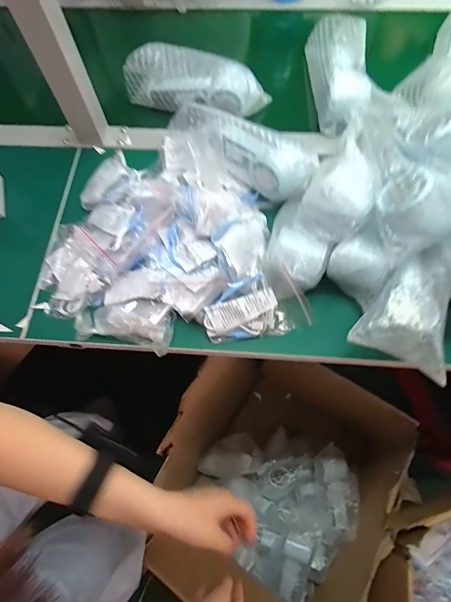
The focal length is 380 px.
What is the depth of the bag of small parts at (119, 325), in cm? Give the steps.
Endpoints: (76, 316), (171, 339)
Actual size ≈ 11.4 cm
Size in the image = sqrt((171 - 76)^2 + (339 - 316)^2) = 98 px
Depth = focal length * actual size / size in the image = 380 * 11.4 / 98 = 44.2 cm
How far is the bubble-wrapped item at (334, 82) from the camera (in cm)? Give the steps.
Endpoints: (328, 14), (341, 134)
Actual size ≈ 18.2 cm
Size in the image = sqrt((341 - 328)^2 + (134 - 14)^2) = 121 px
Depth = focal length * actual size / size in the image = 380 * 18.2 / 121 = 57.2 cm
